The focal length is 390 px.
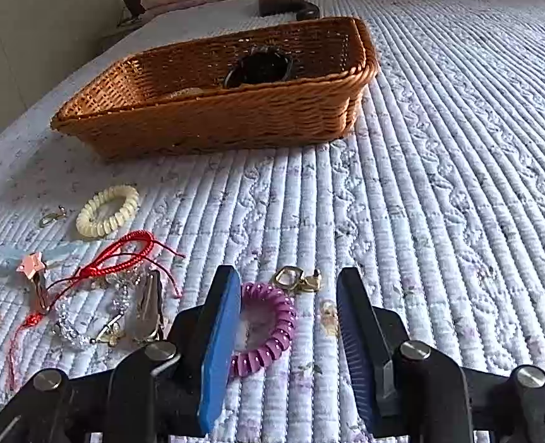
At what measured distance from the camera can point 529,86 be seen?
1.050 ft

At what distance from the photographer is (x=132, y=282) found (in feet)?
0.746

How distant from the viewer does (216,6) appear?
0.998 m

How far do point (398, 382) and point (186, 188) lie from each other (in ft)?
0.791

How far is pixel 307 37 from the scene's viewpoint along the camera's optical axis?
0.383 meters

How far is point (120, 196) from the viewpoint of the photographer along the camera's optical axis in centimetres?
29.6

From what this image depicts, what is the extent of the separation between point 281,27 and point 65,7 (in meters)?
1.604

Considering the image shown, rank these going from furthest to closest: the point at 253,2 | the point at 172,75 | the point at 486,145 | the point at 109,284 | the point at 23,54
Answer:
1. the point at 23,54
2. the point at 253,2
3. the point at 172,75
4. the point at 486,145
5. the point at 109,284

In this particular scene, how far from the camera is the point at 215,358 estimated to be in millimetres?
84

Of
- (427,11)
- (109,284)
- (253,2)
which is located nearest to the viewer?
(109,284)

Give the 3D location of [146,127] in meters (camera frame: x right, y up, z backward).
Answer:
(-0.102, 0.074, -0.295)

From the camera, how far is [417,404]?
0.066 metres

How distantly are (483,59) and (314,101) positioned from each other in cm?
28.2

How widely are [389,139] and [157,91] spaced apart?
29.0cm

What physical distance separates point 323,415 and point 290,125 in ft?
0.677

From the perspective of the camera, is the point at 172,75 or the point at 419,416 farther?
the point at 172,75

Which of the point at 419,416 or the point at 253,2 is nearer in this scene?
the point at 419,416

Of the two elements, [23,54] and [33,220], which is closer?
[33,220]

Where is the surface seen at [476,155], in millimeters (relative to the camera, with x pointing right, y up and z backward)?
(150, 46, -255)

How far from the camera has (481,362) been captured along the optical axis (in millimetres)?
147

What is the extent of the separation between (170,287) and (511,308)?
7.26 inches

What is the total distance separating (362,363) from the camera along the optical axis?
0.083 meters

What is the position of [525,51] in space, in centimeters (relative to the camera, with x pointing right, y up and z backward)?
(33.8, 21.8, -40.1)
